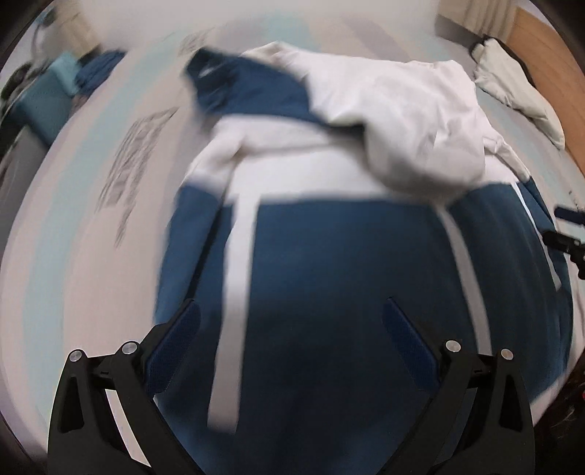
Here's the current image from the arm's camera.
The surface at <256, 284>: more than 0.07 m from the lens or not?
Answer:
Yes
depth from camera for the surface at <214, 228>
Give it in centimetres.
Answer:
Somewhere near 16.5 cm.
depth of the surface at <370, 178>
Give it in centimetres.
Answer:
18.9 cm or so.
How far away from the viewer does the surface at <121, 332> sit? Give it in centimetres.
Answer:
14.3 cm or so.
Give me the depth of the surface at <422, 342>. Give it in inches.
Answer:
It's roughly 2.7 in from the lens.
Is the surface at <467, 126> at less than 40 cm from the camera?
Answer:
Yes
